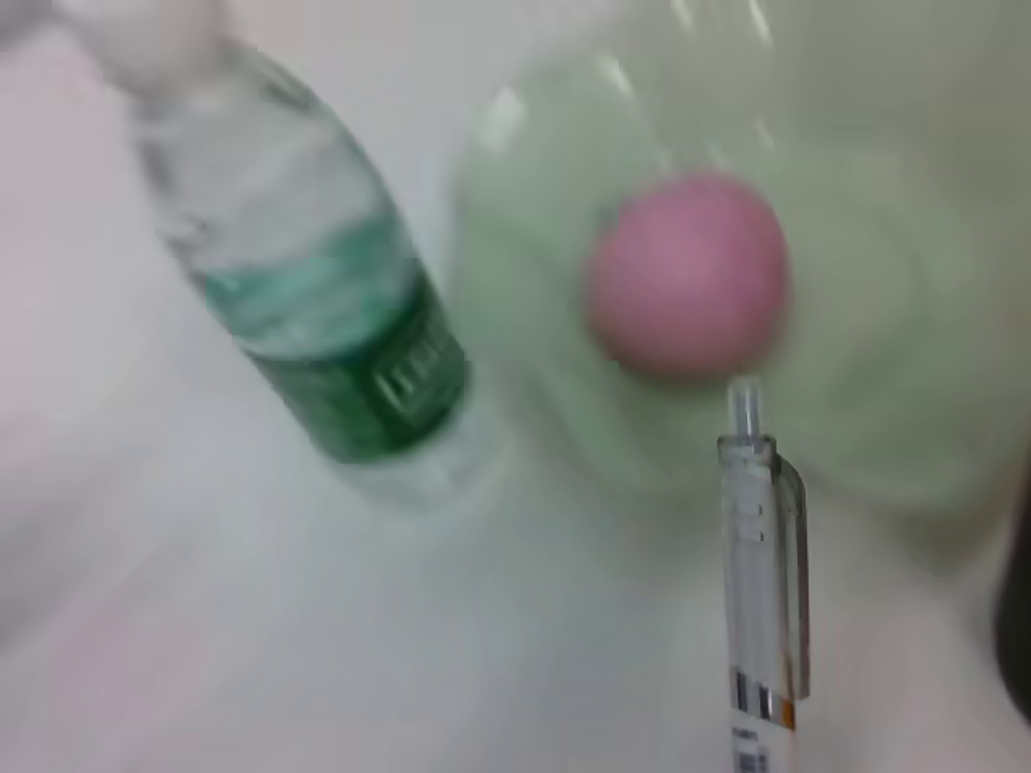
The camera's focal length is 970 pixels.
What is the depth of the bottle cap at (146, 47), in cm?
21.2
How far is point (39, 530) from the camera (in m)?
0.359
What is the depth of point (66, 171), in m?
0.482
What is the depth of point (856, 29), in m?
0.339
